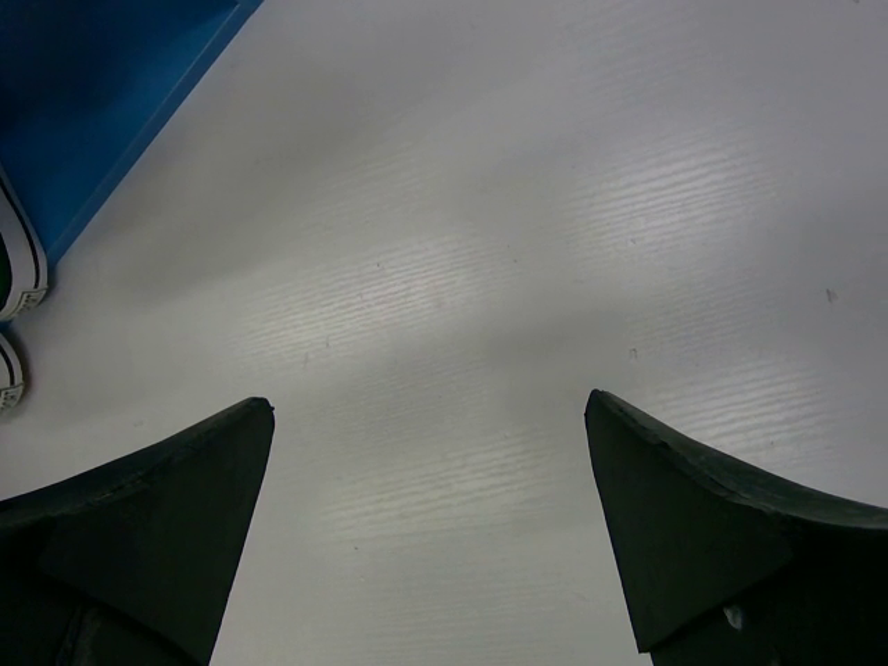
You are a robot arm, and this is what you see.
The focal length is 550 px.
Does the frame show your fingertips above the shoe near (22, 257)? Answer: No
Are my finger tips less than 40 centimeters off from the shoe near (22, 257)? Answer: Yes
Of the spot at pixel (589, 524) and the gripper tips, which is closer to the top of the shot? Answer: The gripper tips
